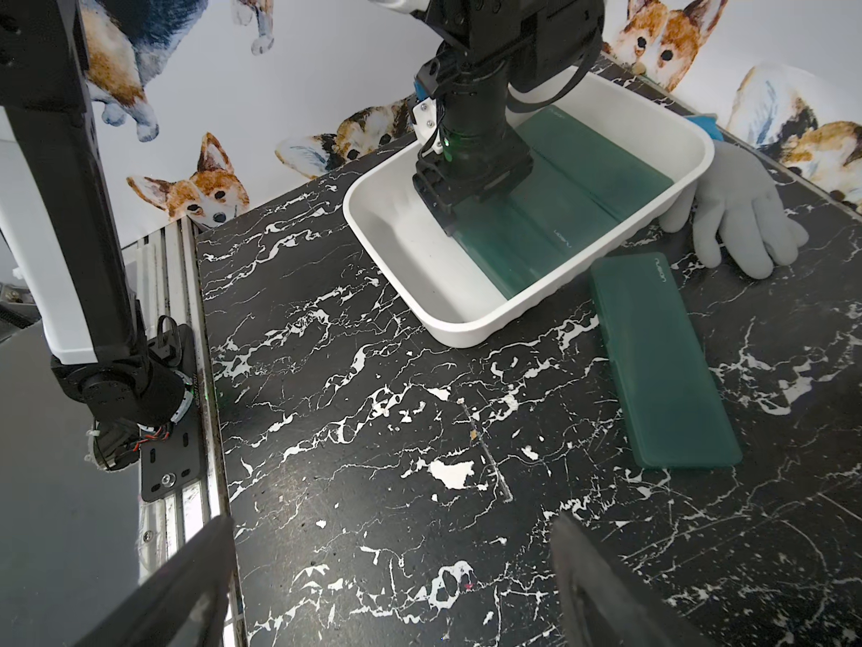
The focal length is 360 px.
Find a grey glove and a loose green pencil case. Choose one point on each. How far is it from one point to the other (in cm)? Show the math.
Grey glove: at (737, 219), depth ≈ 37.2 cm
Loose green pencil case: at (663, 363), depth ≈ 32.4 cm
Offset in the image plane ≈ 17.6 cm
Depth offset = 37.2 − 32.4 = 4.8 cm
Total distance = √(offset in the image plane² + depth offset²) = √(17.6² + 4.8²) = 18.2 cm
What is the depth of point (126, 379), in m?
0.34
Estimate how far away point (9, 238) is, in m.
0.21
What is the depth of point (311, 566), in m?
0.33
